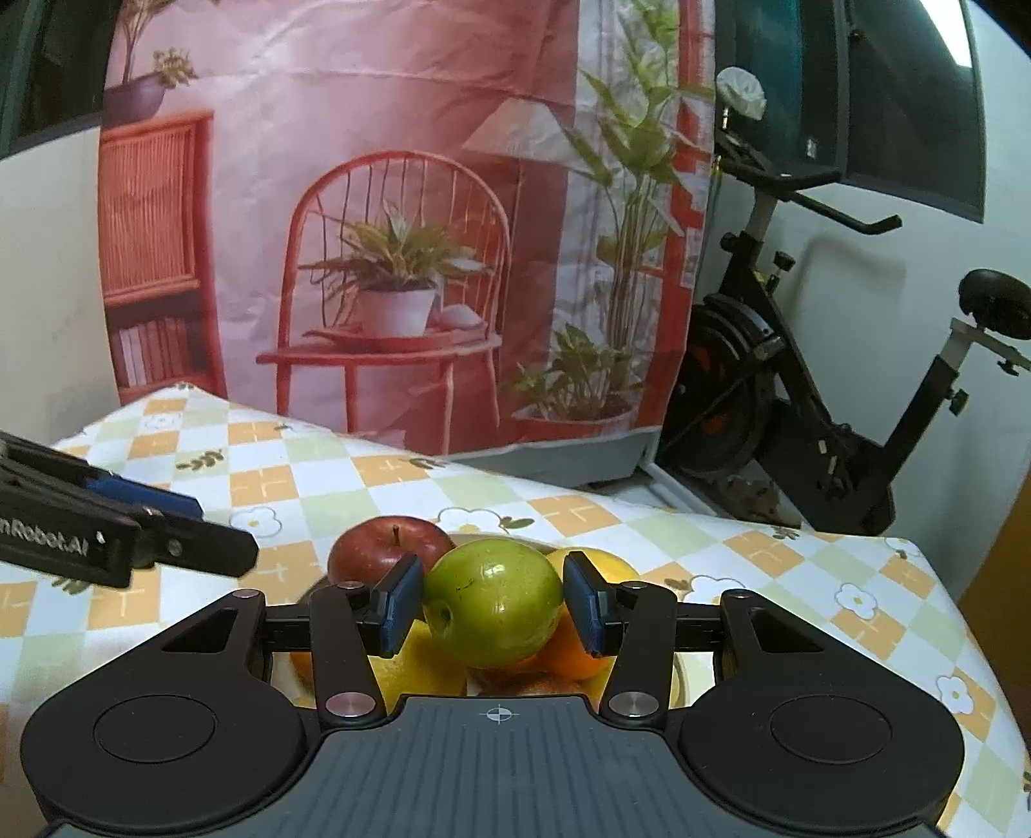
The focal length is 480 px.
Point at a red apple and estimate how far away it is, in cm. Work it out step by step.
Pixel: (370, 548)
Opposite edges: (328, 561), (447, 534)
Span in pixels = √((447 − 328)² + (561 − 534)²) = 122 px
True span ≈ 6.1 cm
Distance = focal length × true span / span in pixels = 480 × 6.1 / 122 = 24.0 cm
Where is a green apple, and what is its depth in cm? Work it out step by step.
Pixel: (491, 595)
Opposite edges: (443, 556), (543, 645)
Span in pixels = √((543 − 443)² + (645 − 556)²) = 134 px
True span ≈ 3.9 cm
Distance = focal length × true span / span in pixels = 480 × 3.9 / 134 = 14.0 cm
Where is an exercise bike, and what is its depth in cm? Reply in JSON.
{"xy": [728, 417], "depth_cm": 113.9}
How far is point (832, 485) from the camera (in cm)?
87.0
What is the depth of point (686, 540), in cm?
34.2
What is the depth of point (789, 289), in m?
1.165
